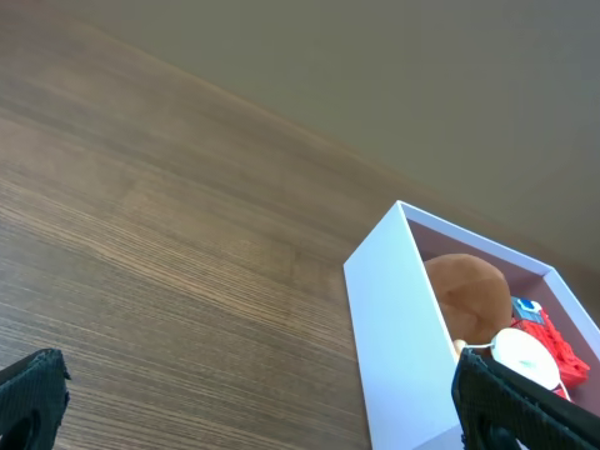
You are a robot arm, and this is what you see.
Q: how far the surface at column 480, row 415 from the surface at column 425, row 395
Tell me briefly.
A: Roughly 18.1 centimeters.
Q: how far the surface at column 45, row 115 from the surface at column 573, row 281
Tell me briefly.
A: Roughly 77.8 centimeters.
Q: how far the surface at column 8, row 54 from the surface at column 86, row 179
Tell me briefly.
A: Roughly 20.6 centimeters.
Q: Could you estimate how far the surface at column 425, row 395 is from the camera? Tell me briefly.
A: Estimated at 25.3 centimeters.
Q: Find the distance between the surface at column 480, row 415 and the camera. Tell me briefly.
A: Depth: 8.8 centimeters.
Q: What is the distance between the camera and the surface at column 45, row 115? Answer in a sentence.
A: It's 36.0 centimeters away.
